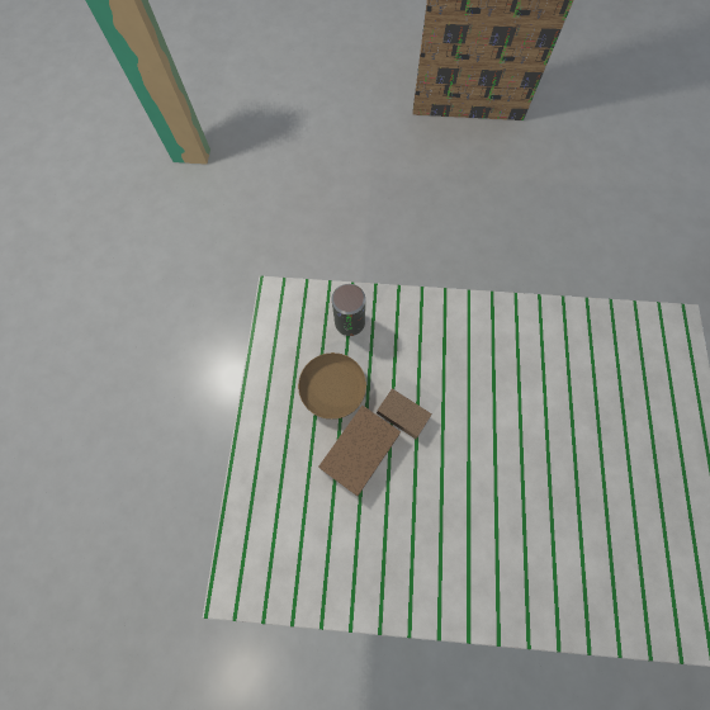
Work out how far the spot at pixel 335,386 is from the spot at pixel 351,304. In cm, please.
18 cm

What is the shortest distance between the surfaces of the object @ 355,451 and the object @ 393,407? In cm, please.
1 cm

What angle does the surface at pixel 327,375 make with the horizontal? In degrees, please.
0 degrees

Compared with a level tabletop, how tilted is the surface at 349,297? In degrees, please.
0 degrees

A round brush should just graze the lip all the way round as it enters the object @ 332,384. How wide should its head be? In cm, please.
13 cm

